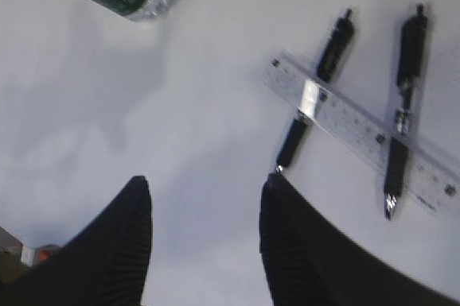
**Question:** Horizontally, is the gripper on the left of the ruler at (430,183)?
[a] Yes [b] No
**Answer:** [a]

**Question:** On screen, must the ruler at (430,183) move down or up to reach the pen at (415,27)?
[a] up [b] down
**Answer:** [a]

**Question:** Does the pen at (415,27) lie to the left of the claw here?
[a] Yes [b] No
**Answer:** [b]

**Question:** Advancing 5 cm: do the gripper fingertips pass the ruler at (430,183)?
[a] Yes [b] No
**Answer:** [b]

